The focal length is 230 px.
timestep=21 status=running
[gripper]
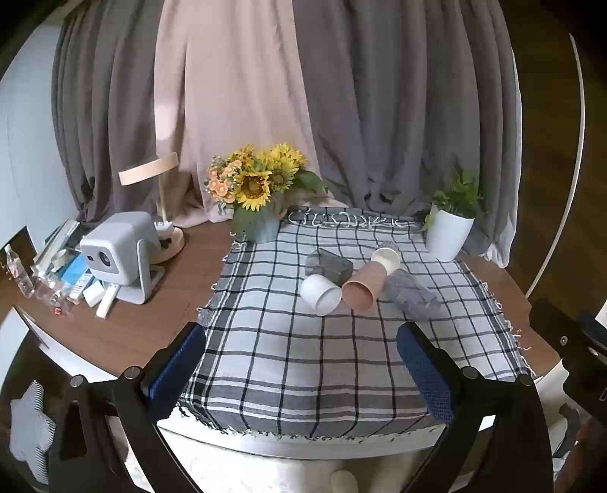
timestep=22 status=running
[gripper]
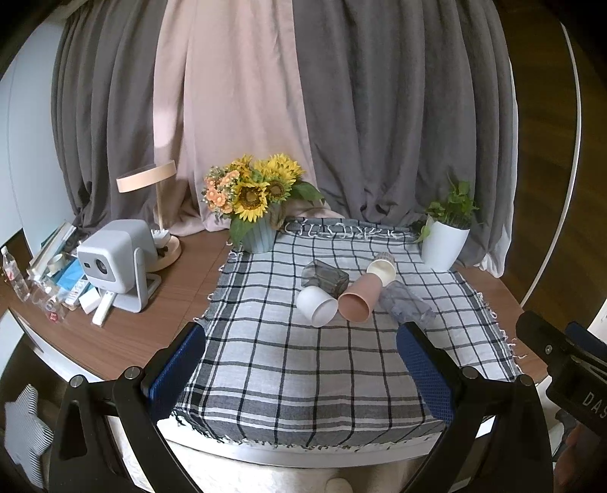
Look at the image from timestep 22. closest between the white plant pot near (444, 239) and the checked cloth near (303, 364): the checked cloth
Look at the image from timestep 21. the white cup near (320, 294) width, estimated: 6 cm
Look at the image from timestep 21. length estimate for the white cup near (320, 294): 9 cm
